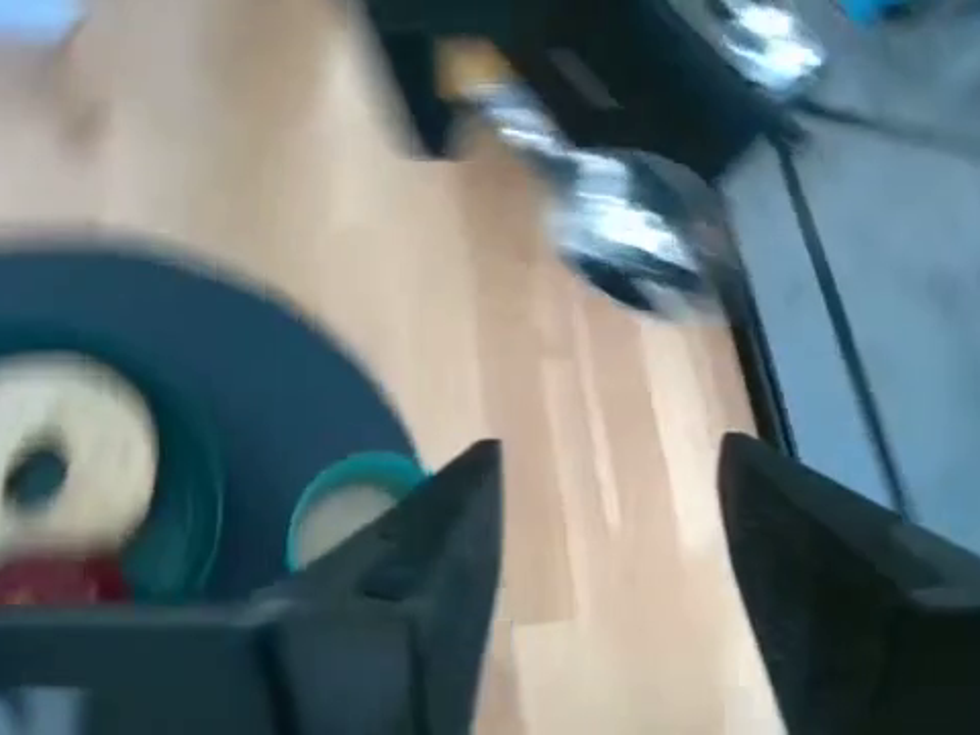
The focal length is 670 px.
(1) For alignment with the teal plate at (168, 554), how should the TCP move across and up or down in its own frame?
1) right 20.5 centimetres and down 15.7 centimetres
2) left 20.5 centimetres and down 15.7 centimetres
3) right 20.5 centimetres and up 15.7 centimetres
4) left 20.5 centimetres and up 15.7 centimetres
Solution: 2
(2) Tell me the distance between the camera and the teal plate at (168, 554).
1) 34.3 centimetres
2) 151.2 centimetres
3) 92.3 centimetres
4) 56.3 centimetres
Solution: 1
